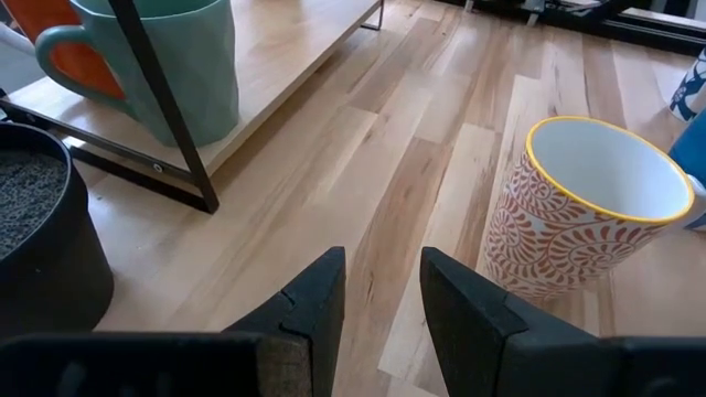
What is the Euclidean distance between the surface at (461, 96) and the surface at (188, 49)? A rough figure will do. roughly 0.32 m
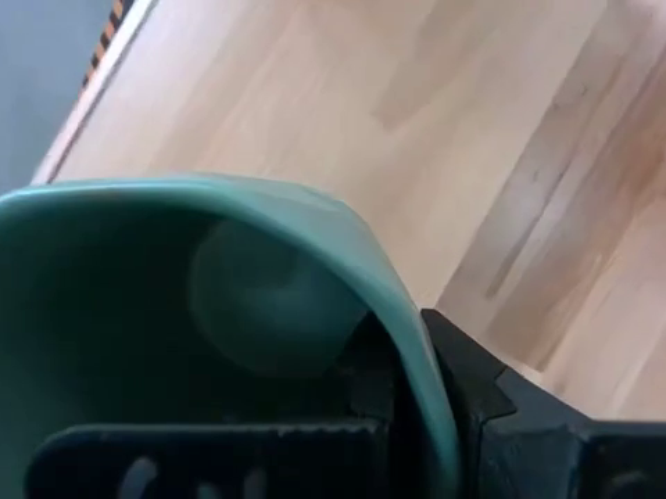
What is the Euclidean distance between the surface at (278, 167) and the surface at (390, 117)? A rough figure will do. roughly 0.06 m
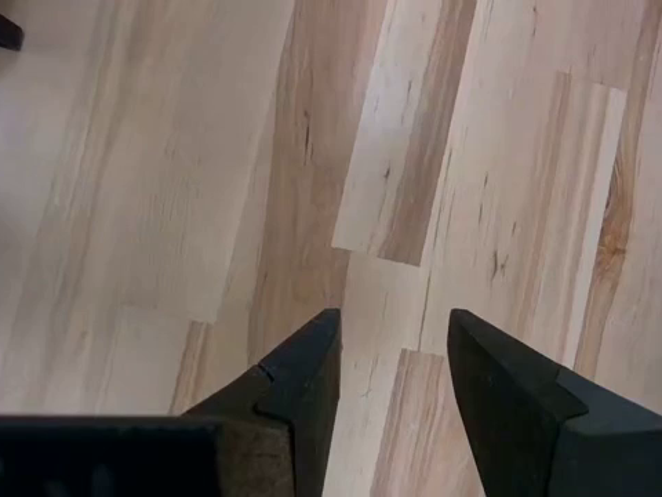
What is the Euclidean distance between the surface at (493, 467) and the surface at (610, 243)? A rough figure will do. roughly 0.18 m
